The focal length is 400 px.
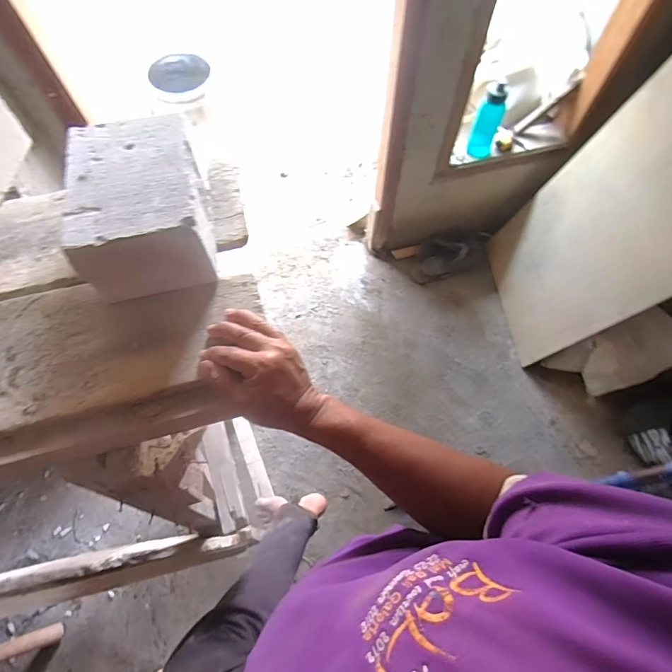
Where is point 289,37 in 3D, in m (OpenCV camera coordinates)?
(-0.182, -1.169, 1.550)

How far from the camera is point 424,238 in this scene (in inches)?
63.43

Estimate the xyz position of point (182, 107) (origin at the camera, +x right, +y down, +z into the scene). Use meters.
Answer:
(-0.627, -0.930, 1.611)

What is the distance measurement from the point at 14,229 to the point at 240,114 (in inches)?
56.20

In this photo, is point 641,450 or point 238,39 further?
point 238,39

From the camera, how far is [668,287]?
111.1 centimetres

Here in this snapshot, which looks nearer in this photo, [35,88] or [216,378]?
[216,378]

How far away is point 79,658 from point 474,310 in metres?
1.776

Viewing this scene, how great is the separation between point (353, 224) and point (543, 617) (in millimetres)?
1681

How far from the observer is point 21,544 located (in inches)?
50.13

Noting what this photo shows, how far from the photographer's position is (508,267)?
158.5cm

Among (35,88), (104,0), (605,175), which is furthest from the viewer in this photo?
(104,0)

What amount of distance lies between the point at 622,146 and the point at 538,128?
312mm

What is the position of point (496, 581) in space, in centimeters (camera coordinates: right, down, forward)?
(9.2, 14.1, 22.6)

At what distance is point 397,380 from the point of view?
150.4 centimetres

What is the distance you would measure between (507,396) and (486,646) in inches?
54.39

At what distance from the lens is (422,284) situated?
168.6 cm

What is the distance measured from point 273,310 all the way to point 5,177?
1108 mm

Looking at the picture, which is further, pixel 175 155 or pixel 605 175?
pixel 605 175

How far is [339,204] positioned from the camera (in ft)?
6.018

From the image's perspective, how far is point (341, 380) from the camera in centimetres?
151.7

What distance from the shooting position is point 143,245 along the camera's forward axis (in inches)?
15.88

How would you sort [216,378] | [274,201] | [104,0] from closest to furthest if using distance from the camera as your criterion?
[216,378] → [104,0] → [274,201]
